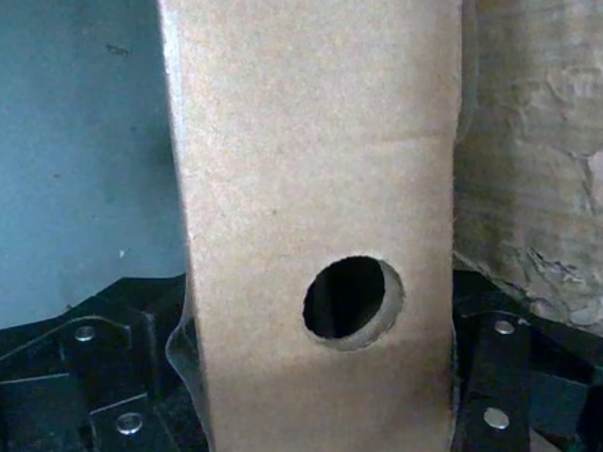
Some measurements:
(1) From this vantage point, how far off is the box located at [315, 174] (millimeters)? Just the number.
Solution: 107
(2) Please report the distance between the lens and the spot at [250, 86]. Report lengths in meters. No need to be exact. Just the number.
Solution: 0.10
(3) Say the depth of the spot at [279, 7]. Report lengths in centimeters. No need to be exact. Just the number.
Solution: 10
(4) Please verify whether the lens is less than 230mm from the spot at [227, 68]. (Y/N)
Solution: Y
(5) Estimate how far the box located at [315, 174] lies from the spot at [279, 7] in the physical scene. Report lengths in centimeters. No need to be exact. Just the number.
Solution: 3
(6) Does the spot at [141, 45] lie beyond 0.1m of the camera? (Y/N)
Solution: Y
